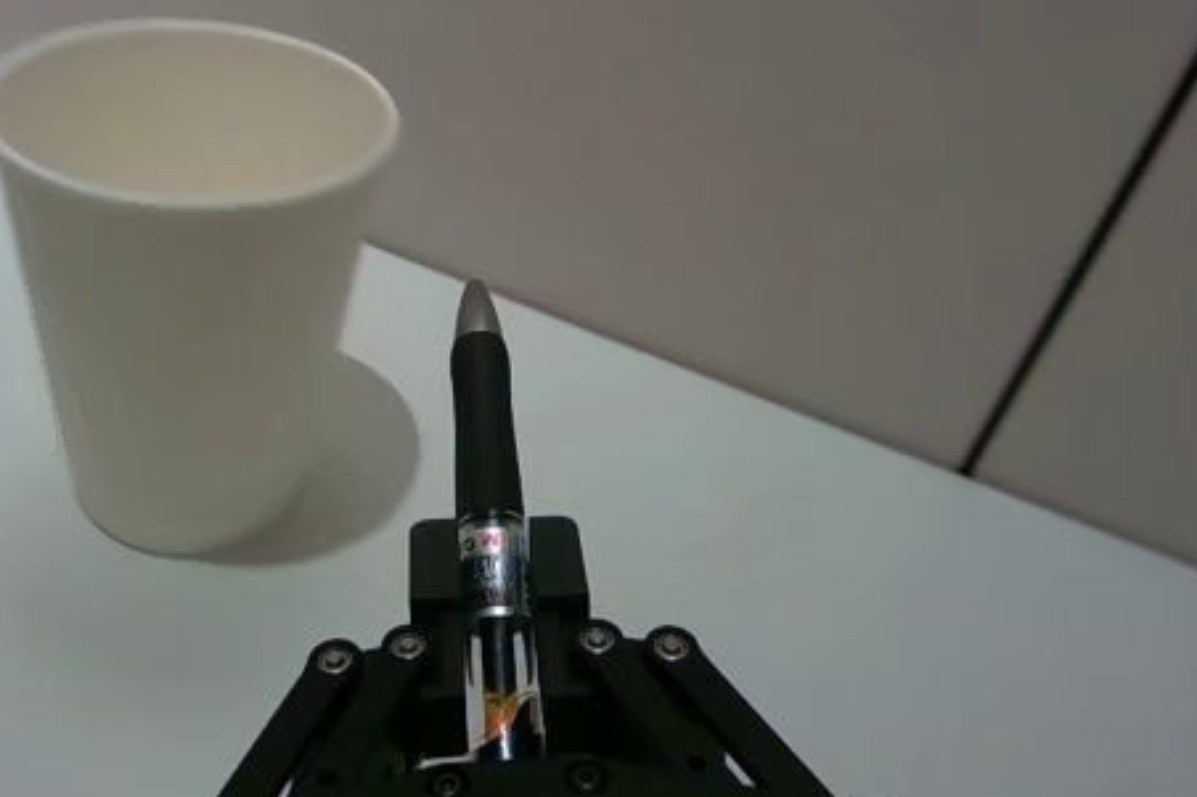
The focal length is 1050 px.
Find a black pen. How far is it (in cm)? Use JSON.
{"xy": [507, 713], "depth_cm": 14.9}
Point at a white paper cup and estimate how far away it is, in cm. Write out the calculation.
Pixel: (189, 165)
Edge pixels: (160, 18), (288, 499)
Apparent size = sqrt((288 - 160)^2 + (499 - 18)^2) = 498 px
True size ≈ 12.9 cm
Depth = focal length * true size / apparent size = 1050 * 12.9 / 498 = 27.2 cm
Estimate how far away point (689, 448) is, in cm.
33.1
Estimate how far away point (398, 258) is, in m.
0.396
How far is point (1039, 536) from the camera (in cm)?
31.9
